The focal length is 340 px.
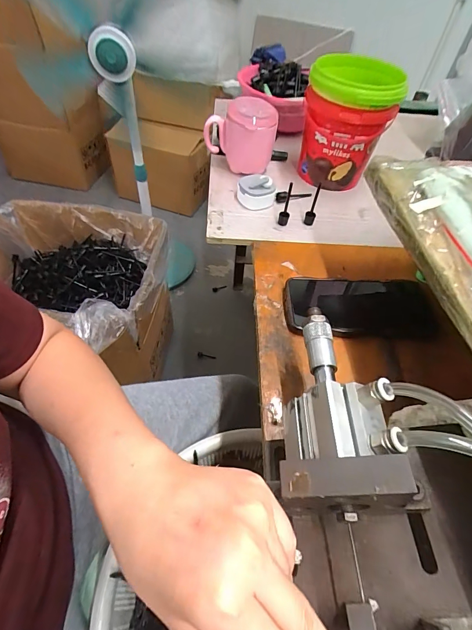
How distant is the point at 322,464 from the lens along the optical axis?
0.630 ft

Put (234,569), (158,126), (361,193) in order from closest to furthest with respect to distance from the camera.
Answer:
(234,569)
(361,193)
(158,126)

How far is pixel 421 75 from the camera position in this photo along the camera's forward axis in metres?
1.339

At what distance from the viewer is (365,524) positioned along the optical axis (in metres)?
0.225

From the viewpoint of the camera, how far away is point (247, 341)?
3.933ft

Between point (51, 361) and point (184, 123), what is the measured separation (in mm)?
1509

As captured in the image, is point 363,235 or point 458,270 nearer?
point 458,270

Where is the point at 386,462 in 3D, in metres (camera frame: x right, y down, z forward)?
(0.082, 0.080, 0.182)

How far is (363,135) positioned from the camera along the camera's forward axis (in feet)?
1.557

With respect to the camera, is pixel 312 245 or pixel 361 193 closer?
pixel 312 245

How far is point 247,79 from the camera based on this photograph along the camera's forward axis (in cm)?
63.4

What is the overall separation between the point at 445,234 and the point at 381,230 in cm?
23.4

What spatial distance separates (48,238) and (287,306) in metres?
0.884

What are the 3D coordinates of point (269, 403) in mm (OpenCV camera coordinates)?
(32, 83, 314)

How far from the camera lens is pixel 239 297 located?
1322 mm

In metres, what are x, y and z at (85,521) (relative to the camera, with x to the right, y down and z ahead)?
(-0.170, 0.232, 0.379)

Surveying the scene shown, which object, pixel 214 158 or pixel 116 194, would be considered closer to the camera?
pixel 214 158

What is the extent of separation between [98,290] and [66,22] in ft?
2.007

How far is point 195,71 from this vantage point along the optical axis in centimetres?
144.1

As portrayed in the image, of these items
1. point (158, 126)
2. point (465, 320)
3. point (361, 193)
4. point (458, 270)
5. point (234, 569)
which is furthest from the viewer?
point (158, 126)

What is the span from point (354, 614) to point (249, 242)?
1.291 feet

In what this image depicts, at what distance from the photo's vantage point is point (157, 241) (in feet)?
2.956

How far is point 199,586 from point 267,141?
0.537 meters
